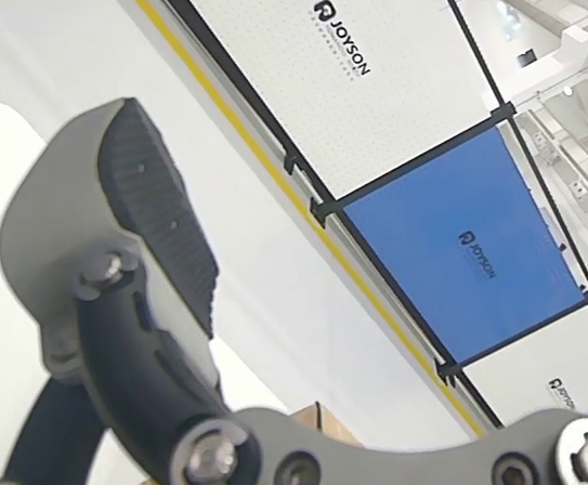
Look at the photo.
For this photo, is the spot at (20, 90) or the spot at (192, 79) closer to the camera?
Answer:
the spot at (20, 90)
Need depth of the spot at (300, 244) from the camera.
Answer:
~2.5 meters
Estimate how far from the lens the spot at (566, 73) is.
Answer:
~9.7 meters
